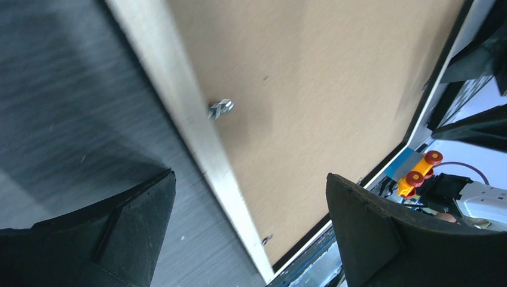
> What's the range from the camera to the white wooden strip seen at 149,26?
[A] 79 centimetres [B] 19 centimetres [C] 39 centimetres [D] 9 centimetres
[D]
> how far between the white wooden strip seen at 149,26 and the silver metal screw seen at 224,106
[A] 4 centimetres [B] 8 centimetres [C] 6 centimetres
[C]
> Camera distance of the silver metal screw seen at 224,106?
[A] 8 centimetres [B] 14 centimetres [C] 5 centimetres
[B]
